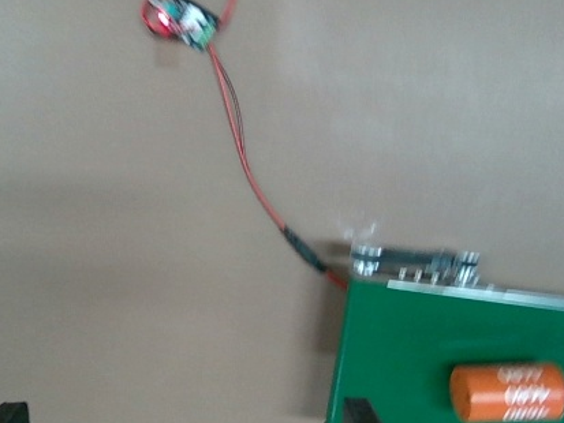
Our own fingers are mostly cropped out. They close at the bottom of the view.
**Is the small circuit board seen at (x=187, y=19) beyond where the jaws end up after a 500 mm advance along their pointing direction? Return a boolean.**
false

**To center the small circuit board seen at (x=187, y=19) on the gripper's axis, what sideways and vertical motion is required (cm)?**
To line the gripper up with the small circuit board seen at (x=187, y=19) in its own frame, it should move 2.2 cm left and 20.9 cm up.

